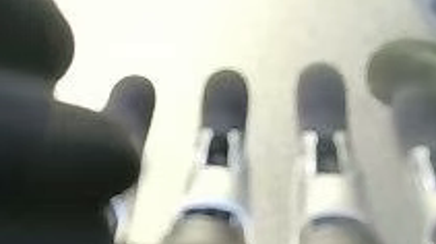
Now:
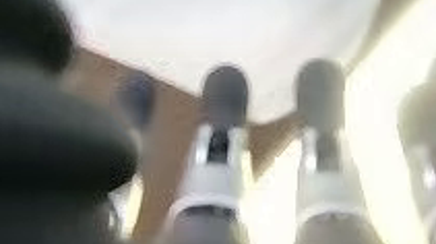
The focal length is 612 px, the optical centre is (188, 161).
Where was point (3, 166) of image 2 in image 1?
on the gripper
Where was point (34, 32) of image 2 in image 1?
on the gripper
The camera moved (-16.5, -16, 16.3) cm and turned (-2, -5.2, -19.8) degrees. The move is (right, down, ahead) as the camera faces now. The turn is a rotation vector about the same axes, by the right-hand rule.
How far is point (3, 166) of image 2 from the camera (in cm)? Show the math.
In image 1: it moves with the camera, so can't triangulate
Estimated depth ≈ 6.4 cm
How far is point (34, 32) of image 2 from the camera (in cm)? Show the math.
In image 1: it moves with the camera, so can't triangulate
Estimated depth ≈ 7.7 cm
